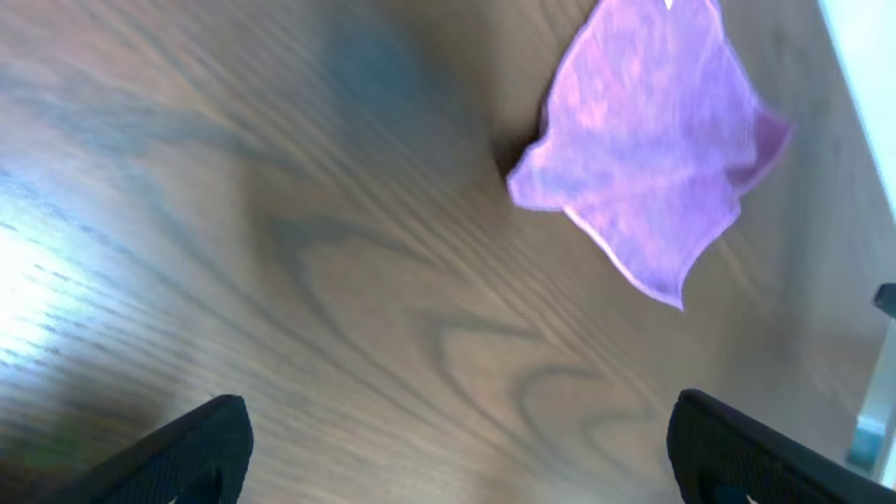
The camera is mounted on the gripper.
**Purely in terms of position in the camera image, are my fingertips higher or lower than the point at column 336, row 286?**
lower

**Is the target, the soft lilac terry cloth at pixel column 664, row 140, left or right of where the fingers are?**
right

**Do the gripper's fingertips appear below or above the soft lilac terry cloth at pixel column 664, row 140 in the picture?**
below

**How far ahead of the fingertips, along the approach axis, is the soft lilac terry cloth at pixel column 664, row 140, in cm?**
33.4

